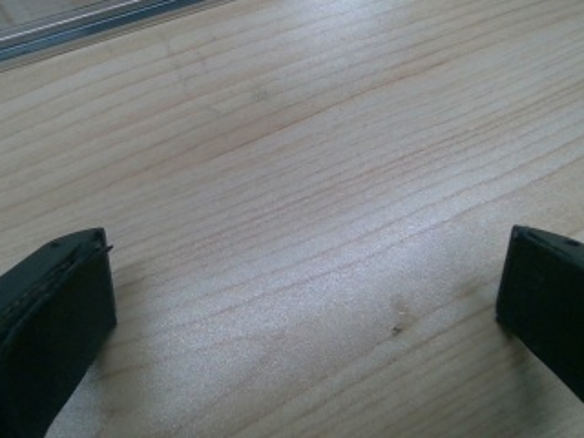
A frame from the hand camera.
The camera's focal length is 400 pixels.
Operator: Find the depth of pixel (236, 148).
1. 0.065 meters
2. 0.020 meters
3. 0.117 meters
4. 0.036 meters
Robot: 3
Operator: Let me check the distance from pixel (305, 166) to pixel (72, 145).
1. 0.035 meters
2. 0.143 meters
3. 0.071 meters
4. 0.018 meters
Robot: 3
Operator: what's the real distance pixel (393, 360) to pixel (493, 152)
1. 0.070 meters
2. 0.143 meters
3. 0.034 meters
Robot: 1
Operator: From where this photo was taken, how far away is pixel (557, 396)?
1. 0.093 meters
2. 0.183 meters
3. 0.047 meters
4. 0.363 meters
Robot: 1
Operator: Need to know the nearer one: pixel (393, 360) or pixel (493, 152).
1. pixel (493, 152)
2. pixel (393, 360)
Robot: 2
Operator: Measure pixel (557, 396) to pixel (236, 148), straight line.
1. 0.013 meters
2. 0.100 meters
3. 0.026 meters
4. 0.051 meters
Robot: 2
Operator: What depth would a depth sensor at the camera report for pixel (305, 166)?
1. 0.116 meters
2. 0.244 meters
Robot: 1
